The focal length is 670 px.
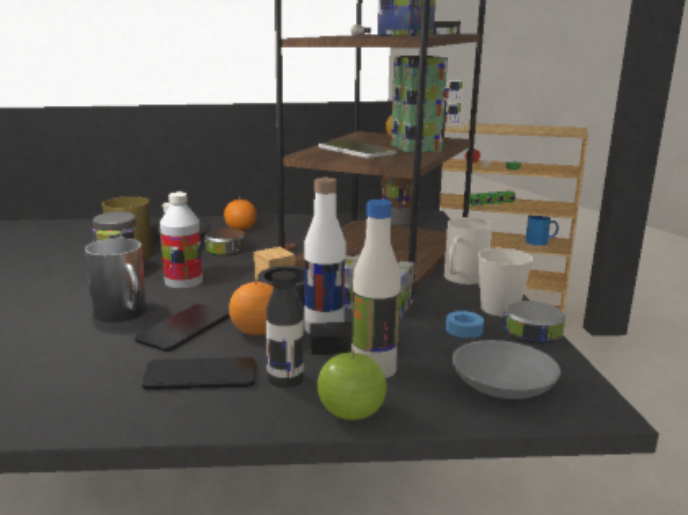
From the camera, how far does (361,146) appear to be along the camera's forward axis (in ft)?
4.111

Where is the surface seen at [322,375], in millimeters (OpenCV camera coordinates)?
(-25, 137, 777)

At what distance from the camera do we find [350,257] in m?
1.122

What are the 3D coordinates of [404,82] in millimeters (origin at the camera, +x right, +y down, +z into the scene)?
(108, -316, 1227)

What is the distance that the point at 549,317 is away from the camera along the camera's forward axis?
996 millimetres

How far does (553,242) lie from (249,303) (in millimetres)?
2065

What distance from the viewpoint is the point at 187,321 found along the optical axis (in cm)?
101.8

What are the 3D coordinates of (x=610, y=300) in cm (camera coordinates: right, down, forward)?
(100.0, 16.2, 262.5)

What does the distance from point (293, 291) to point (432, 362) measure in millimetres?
234

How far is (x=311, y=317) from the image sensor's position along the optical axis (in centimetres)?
99.6

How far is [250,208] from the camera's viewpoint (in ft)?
4.852

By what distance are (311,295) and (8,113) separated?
3.377 ft

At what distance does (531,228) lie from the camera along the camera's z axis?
8.948ft

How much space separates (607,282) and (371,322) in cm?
198.2

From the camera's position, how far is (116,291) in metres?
1.011

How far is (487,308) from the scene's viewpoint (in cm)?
109.0
